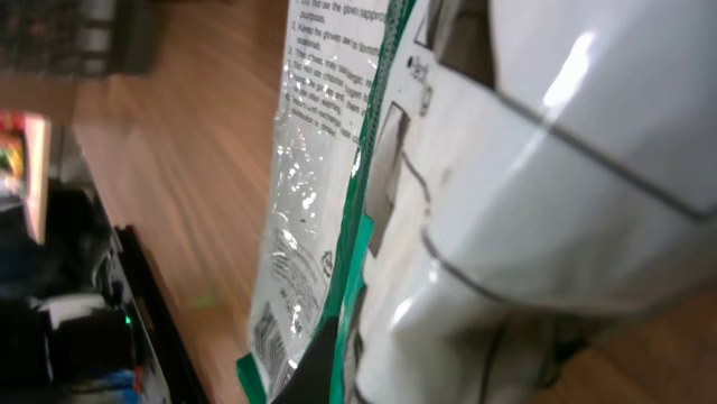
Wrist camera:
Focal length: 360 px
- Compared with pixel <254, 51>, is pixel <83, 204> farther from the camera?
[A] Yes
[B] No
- [A] Yes
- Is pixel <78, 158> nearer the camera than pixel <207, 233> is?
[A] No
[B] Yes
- [A] No
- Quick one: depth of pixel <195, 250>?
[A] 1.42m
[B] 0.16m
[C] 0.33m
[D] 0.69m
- [C] 0.33m
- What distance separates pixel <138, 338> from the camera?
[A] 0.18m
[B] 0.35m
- [B] 0.35m
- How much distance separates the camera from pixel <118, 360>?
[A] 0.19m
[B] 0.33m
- [B] 0.33m
